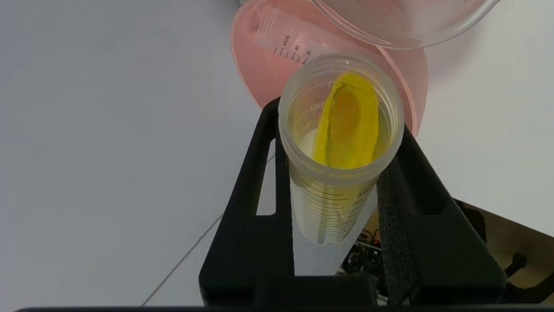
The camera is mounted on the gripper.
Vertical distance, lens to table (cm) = 21.3
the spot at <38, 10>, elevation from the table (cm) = 15.5
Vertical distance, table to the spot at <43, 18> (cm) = 15.5
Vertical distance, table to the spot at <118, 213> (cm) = 20.9
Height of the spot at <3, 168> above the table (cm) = 23.3
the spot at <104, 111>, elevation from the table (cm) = 16.3
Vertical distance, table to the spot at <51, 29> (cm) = 15.5
